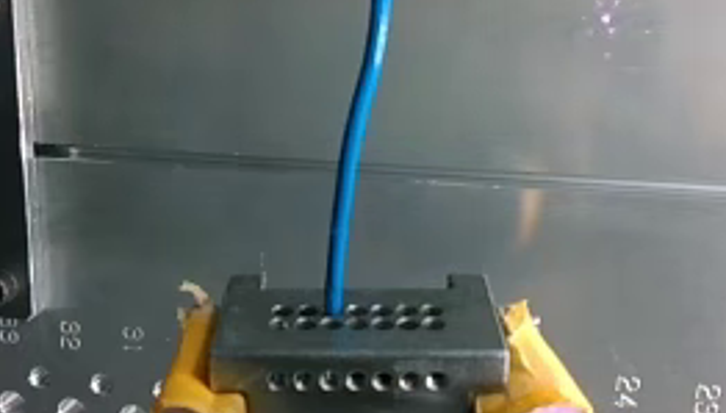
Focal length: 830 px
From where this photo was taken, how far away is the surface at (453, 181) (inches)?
Approximately 8.6 in.
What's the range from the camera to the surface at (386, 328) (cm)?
Approximately 12.6 cm.
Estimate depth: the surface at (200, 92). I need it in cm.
Approximately 22.5 cm.
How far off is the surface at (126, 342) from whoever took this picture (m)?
Approximately 0.245 m.
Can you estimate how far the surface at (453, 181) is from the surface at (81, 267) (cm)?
Approximately 11.1 cm.
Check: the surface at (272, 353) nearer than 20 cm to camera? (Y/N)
Y.
